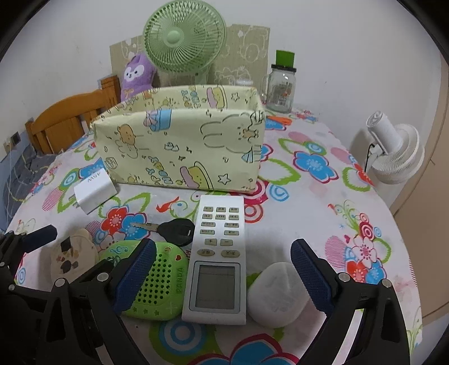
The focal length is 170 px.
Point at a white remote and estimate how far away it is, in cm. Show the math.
Position in the image: (217, 261)
Opposite edges: (189, 258), (246, 261)
Size in pixels = sqrt((246 - 189)^2 + (261 - 258)^2) = 57 px
Real size ≈ 4.3 cm
Depth = focal length * real size / size in pixels = 170 * 4.3 / 57 = 12.8 cm
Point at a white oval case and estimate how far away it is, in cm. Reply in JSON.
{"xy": [276, 294], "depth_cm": 10.5}
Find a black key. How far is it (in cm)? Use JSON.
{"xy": [175, 231], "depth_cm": 16.2}
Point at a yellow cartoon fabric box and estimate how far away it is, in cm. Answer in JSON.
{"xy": [182, 146], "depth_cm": 16.1}
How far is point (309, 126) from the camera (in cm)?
38.2
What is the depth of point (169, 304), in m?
0.108
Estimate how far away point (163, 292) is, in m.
0.114
